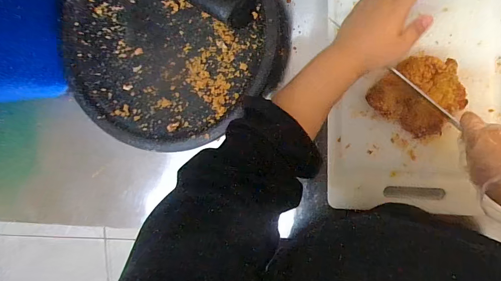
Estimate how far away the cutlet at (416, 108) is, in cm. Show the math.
Opposite edges: (390, 121), (454, 60)
Physical size ~ 12.1 cm
Apparent size = sqrt((454 - 390)**2 + (121 - 60)**2) = 88 px
Focal length ~ 310 px
Depth = focal length * physical size / apparent size = 310 * 12.1 / 88 = 42.6 cm
